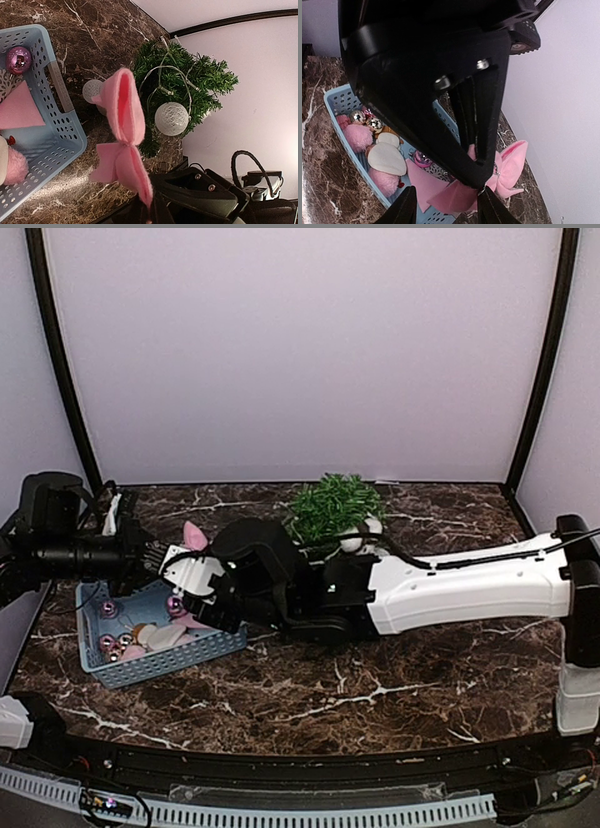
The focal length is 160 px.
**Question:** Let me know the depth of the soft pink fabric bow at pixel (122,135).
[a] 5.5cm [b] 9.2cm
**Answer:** [b] 9.2cm

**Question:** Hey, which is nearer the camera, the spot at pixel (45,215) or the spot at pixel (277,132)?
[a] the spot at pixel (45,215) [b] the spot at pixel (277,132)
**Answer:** [a] the spot at pixel (45,215)

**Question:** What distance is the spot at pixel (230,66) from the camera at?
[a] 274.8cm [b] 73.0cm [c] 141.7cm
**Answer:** [b] 73.0cm

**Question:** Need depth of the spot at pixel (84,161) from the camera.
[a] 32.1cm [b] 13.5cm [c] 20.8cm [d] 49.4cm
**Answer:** [a] 32.1cm

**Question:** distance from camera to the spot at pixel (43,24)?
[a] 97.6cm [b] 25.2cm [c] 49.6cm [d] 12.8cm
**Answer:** [b] 25.2cm

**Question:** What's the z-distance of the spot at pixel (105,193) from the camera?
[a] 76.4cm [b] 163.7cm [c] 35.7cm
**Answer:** [c] 35.7cm

